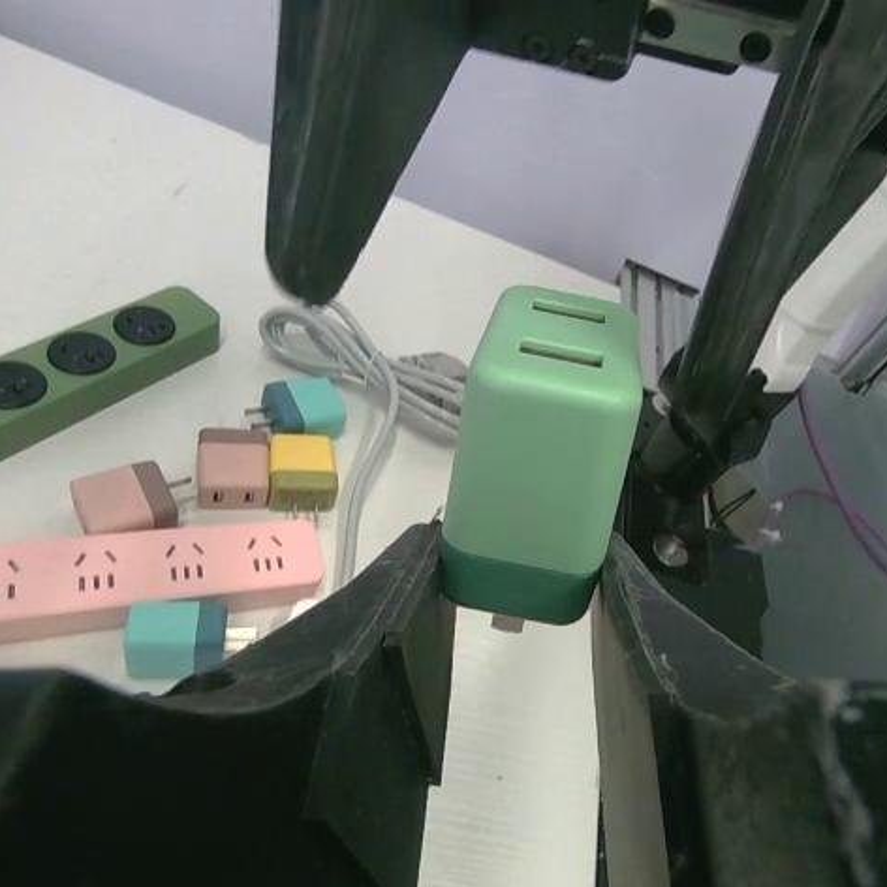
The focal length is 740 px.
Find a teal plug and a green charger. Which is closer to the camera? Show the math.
Teal plug: pixel (305, 404), depth ~ 49.6 cm
Green charger: pixel (551, 404), depth ~ 10.2 cm
Comparison: 10.2 < 49.6
Closer to the camera: green charger
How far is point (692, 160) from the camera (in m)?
0.732
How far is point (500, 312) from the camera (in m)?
0.120
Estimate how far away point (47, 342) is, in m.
0.446
